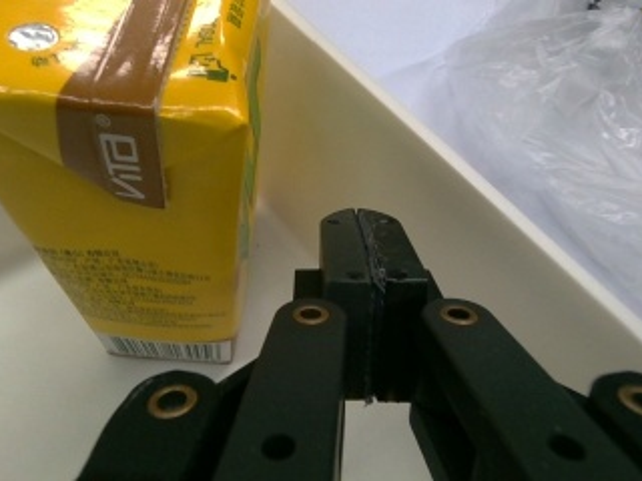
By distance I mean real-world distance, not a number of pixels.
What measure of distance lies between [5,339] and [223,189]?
0.119 metres

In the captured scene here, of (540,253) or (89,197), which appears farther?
(540,253)

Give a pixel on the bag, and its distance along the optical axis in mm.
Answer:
(612, 151), 172 mm

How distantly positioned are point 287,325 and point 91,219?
40 millimetres

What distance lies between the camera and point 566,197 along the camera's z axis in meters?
0.184

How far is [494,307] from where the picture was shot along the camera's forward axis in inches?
4.39

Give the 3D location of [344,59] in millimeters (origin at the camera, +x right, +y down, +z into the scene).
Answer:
(6, -48, 114)

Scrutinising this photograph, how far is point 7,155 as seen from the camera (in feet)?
0.205

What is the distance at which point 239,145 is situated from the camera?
62mm

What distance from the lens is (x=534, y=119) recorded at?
17.9cm

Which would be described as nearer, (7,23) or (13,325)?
(7,23)

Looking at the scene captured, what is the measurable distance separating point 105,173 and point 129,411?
3.5 cm

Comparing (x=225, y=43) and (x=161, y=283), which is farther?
(x=161, y=283)

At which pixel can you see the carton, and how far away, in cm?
[137,169], 6.5 cm

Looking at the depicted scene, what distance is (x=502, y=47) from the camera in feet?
0.621

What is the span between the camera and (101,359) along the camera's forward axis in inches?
5.58

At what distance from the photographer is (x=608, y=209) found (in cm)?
17.9

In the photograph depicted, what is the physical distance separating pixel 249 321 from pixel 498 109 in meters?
0.135

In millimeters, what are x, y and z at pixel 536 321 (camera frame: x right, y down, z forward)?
(51, 19, 103)
